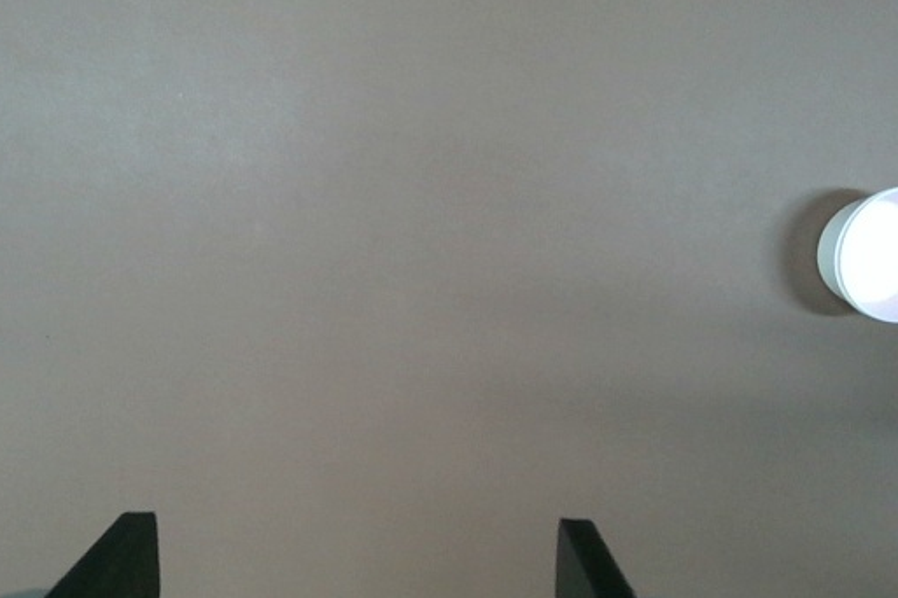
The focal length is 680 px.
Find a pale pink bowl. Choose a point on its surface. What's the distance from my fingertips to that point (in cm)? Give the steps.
Where the fingertips would meet: at (358, 557), depth ≈ 16.4 cm
Pale pink bowl: at (891, 254), depth ≈ 61.0 cm
Forward = object depth − fingertip depth = 61.0 − 16.4 = 44.6 cm
Right of the fingertips ≈ 45.5 cm
Down from the fingertips ≈ -10.5 cm
Straight-line distance = √(forward² + right² + down²) = √(44.6² + 45.5² + (-10.5)²) = 64.6 cm
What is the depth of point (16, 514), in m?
0.657
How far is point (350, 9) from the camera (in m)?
0.594
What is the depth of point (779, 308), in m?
0.637
